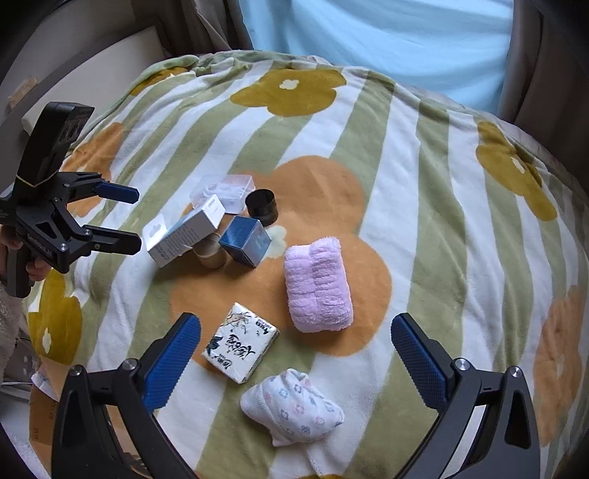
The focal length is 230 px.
<question>Report the depth value at the black-capped jar at (262,206).
(a) 476 millimetres (b) 246 millimetres</question>
<answer>(b) 246 millimetres</answer>
<question>Please report the distance between the lens and the pink folded towel at (317,286).
(a) 395 millimetres (b) 1757 millimetres (c) 187 millimetres (d) 833 millimetres</question>
<answer>(c) 187 millimetres</answer>
<question>How much larger is the depth of the striped blanket at (423,184) than that of the blue cube box at (244,240)?
(a) 273 millimetres (b) 65 millimetres (c) 133 millimetres</question>
<answer>(b) 65 millimetres</answer>
<question>If you measured straight from the tissue pack at (239,342) to the black-capped jar at (262,206) with a ruler, what would you get?
(a) 308 millimetres (b) 145 millimetres (c) 32 millimetres (d) 68 millimetres</question>
<answer>(b) 145 millimetres</answer>
<question>what is distance of the small brown tube at (212,254) to the camera
(a) 225 millimetres (b) 111 millimetres</question>
<answer>(a) 225 millimetres</answer>
<question>In three-dimensional space, how far apart are the surface at (420,337) and the pink folded towel at (317,286)?
(a) 69 millimetres (b) 110 millimetres</question>
<answer>(b) 110 millimetres</answer>
<question>Compared with the tissue pack at (239,342), is the surface at (420,337) closer to the camera?
(a) Yes (b) No</question>
<answer>(a) Yes</answer>
<question>the depth at the surface at (306,409)?
(a) 50 millimetres (b) 138 millimetres (c) 30 millimetres (d) 83 millimetres</question>
<answer>(b) 138 millimetres</answer>
